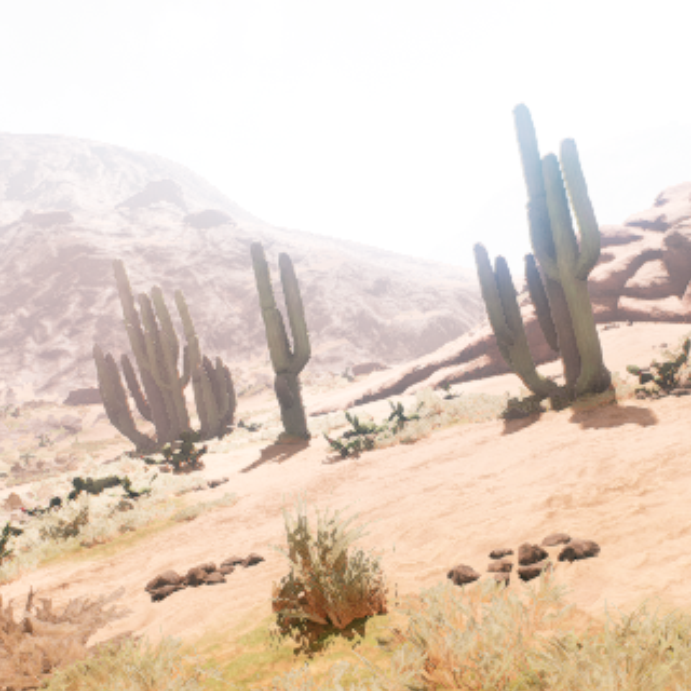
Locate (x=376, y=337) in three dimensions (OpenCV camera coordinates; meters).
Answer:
(2.34, -0.27, 49.06)

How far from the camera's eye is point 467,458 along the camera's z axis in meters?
6.20

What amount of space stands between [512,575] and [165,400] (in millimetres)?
17795

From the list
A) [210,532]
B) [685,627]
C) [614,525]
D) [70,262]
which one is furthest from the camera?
[70,262]

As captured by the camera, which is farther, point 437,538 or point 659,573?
point 437,538

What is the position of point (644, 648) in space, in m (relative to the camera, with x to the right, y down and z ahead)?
(0.80, 0.82, 1.73)

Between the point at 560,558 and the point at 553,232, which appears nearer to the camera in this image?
the point at 560,558

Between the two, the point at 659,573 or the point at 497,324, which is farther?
the point at 497,324

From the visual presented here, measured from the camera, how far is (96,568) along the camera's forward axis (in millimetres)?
5270

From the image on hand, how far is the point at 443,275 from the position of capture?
73968 millimetres

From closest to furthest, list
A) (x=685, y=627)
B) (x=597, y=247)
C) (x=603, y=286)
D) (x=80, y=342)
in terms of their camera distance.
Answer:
(x=685, y=627), (x=597, y=247), (x=603, y=286), (x=80, y=342)

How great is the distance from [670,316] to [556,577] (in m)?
17.1

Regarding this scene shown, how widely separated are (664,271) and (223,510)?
658 inches

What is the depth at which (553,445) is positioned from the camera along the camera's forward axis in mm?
5903

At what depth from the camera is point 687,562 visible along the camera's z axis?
2567 millimetres

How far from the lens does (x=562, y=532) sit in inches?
132

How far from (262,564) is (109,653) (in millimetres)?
1409

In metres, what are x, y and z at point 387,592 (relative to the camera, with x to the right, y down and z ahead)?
(0.19, 1.07, 2.86)

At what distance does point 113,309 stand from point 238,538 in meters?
51.7

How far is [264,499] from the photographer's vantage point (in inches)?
269

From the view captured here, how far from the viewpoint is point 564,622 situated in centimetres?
229

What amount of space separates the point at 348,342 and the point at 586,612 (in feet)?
151

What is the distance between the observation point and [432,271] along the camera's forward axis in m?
75.3
